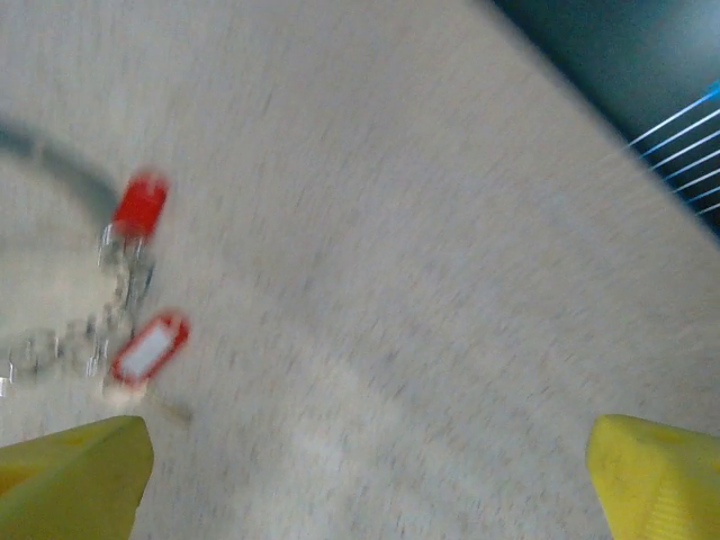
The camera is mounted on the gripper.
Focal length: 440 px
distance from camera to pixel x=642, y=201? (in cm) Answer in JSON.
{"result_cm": 44.1}
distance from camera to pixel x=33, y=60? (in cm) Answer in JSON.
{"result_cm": 26.9}
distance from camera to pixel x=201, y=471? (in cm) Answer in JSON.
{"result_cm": 24.0}
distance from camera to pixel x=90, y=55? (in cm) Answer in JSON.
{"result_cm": 28.2}
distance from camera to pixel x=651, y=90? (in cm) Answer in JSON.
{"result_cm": 42.7}
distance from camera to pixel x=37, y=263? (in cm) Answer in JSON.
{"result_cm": 24.0}
